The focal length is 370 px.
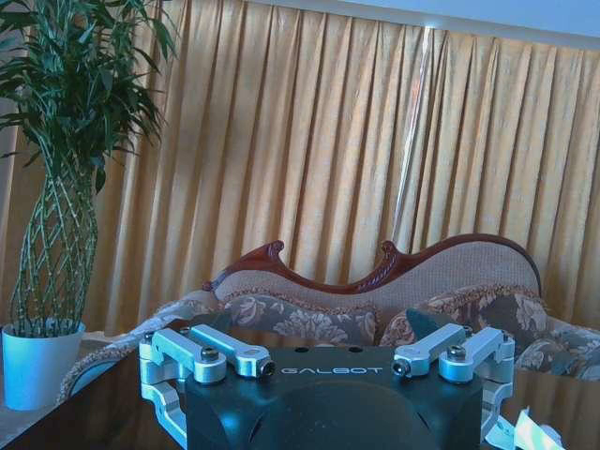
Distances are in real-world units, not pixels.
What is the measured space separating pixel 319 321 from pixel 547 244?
1768mm

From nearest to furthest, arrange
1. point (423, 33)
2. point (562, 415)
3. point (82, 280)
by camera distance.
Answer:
point (562, 415), point (82, 280), point (423, 33)

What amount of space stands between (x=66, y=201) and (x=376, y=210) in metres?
1.703

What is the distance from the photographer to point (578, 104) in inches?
94.26

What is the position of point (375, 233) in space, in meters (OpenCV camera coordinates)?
(0.477, 0.024, 2.367)

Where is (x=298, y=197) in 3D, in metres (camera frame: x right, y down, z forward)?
(-0.015, -0.211, 2.390)

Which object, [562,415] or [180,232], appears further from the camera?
[180,232]

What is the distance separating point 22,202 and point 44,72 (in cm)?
117.6

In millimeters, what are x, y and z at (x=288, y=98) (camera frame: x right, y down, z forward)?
(-82, -846, 2375)

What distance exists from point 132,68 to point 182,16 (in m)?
0.772

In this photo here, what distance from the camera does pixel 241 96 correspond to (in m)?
2.374

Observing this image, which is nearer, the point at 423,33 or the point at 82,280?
the point at 82,280

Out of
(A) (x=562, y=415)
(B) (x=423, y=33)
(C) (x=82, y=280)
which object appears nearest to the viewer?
(A) (x=562, y=415)

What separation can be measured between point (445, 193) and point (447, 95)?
2.100ft

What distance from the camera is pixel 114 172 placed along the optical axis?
93.64 inches

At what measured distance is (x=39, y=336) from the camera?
1.706 m

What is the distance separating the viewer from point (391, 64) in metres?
2.355

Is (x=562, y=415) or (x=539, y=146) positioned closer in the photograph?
(x=562, y=415)

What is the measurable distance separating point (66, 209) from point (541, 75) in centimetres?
289.0

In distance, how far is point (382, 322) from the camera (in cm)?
167.6

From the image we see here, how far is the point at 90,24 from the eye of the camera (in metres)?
1.561

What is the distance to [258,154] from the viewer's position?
2394 millimetres

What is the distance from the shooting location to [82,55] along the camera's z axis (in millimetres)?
1581
